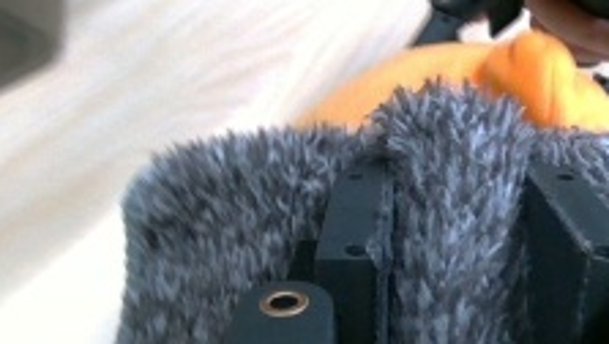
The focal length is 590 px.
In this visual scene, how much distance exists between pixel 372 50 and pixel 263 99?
96 mm

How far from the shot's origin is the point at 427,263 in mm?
90

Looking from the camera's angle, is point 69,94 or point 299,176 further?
point 69,94

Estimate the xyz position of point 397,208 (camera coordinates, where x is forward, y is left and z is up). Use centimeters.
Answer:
(9.6, -1.5, -0.6)

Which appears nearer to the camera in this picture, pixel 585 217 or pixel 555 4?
pixel 585 217

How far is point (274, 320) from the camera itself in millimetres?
68

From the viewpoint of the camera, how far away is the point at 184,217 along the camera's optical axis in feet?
0.379

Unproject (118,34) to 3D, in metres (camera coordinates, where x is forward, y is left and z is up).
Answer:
(0.339, 0.098, 0.074)

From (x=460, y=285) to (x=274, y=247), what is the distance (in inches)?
1.38

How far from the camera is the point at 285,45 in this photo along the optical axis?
362 mm

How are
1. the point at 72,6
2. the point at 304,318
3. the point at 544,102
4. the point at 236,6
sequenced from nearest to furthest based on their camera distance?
the point at 304,318, the point at 544,102, the point at 72,6, the point at 236,6

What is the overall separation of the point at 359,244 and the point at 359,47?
31.3 centimetres

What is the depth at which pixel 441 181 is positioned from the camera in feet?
0.310

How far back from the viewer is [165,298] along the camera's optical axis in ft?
0.371

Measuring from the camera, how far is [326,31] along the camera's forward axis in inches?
15.11

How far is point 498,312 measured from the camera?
3.47 inches

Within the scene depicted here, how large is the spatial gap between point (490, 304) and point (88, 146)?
8.76 inches

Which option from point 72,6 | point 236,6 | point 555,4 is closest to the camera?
point 555,4

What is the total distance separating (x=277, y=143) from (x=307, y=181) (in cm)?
1.0

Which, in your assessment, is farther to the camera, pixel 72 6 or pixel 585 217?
pixel 72 6

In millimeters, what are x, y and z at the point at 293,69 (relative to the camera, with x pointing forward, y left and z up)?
(345, 5, 59)

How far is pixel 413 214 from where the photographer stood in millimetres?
94

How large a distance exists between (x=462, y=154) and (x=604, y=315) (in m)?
0.035
